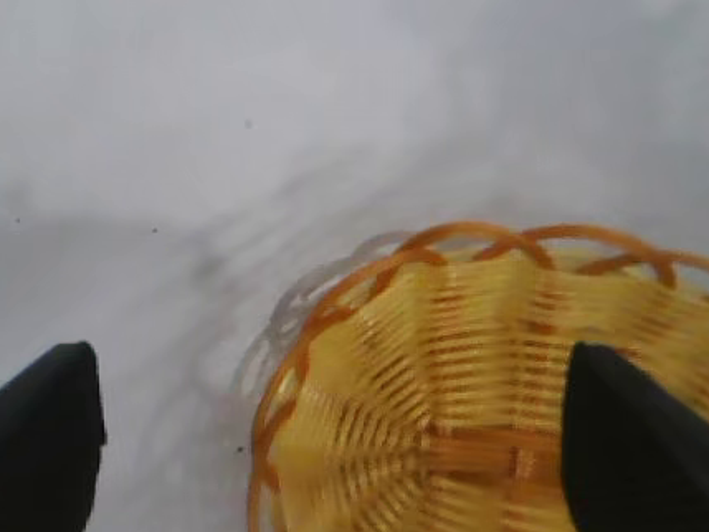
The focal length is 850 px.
Tell me which of point (x=361, y=441) and point (x=651, y=465) is more distant from the lens.
=> point (x=361, y=441)
Please tell me the depth of point (x=528, y=86) as seen from the camera. [cm] Just the number.
=> 26.1
Find the real distance, not the image one, between point (x=324, y=516) and point (x=361, y=441). [cm] Just the number.
=> 2.0
what depth is point (x=561, y=7) at
[cm] Just the number.
=> 26.5
Could you estimate how far point (x=134, y=473) is from the camera in cm? Just the number.
=> 23.4
